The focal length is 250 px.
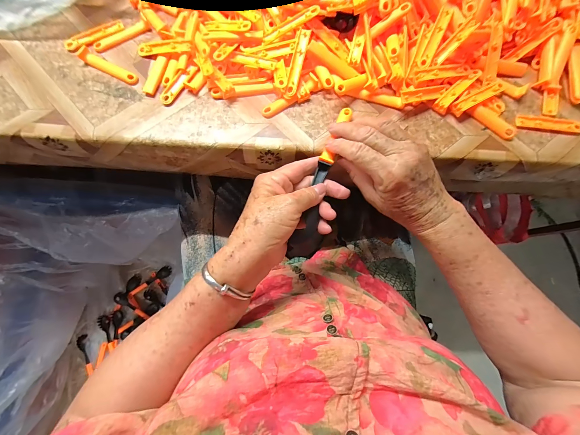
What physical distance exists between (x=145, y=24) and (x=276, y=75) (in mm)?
192

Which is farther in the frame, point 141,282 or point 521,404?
point 141,282

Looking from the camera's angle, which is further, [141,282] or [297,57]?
[141,282]

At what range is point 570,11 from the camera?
12.48 inches

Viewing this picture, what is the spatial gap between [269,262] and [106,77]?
0.311 meters

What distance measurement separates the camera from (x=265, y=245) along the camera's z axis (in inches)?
8.95

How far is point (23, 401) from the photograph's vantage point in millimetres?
667

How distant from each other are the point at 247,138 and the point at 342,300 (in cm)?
24.1

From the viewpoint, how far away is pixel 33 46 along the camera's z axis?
1.046 ft

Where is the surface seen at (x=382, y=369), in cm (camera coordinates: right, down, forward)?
(6.8, 11.2, 18.5)

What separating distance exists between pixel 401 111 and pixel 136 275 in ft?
3.264

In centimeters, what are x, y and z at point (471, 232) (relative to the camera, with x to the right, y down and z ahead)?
(18.5, 1.5, 25.6)

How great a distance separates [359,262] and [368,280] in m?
0.038

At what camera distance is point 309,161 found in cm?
28.7

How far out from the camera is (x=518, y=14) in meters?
0.304

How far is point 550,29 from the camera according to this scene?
31.1 centimetres

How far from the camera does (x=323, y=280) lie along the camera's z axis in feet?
1.162

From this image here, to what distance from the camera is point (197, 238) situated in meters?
0.437

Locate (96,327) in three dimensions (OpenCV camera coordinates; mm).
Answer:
(-670, 380, 872)

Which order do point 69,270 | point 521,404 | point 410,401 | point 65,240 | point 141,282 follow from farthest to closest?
1. point 141,282
2. point 69,270
3. point 65,240
4. point 521,404
5. point 410,401

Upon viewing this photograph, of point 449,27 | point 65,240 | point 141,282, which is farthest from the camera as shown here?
point 141,282

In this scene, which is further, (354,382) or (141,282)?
(141,282)

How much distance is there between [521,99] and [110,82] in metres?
0.522
